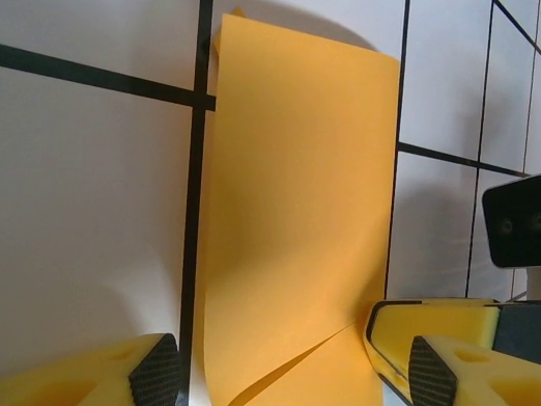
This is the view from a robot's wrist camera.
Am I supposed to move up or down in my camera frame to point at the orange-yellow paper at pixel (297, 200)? Up
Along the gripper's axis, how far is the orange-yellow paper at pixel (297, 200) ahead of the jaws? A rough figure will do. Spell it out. Forty-five millimetres
